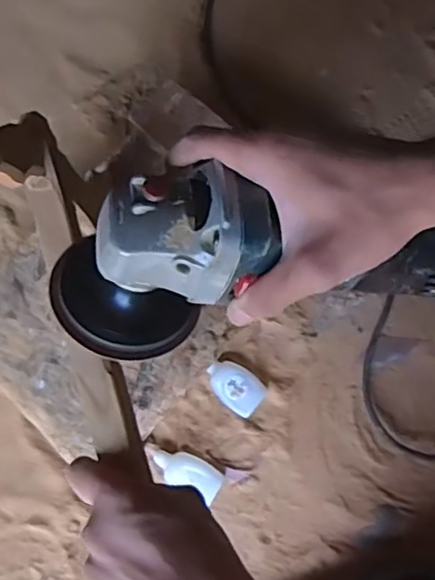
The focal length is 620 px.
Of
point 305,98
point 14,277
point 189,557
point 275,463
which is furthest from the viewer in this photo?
point 305,98

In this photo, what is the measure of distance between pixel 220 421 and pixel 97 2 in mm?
573

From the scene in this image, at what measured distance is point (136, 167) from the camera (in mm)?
608

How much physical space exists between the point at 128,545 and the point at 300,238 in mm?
196

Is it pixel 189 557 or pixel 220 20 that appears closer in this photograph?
pixel 189 557

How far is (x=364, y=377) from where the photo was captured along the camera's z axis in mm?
713

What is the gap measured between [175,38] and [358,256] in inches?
23.46

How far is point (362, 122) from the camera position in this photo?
2.498 ft

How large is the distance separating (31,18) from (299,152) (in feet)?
2.171

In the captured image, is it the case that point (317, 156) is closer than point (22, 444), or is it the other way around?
point (317, 156)

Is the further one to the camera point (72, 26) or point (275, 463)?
point (72, 26)

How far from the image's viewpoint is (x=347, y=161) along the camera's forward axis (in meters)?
0.310

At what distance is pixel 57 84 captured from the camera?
0.812m

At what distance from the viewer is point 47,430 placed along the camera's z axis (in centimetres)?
56.7

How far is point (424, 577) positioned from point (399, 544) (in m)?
0.038

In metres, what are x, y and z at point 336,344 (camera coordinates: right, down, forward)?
(0.137, 0.062, 0.715)

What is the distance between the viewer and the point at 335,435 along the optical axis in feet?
2.273

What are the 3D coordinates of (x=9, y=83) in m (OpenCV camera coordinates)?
(-0.274, -0.275, 0.812)

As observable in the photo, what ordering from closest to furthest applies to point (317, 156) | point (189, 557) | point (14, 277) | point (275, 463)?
1. point (317, 156)
2. point (189, 557)
3. point (14, 277)
4. point (275, 463)

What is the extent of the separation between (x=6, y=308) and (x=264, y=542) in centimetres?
36.7

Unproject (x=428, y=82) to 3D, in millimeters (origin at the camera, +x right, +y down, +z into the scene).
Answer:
(268, -264, 766)

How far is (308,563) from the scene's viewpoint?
672 millimetres

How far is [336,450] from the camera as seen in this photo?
2.287 ft
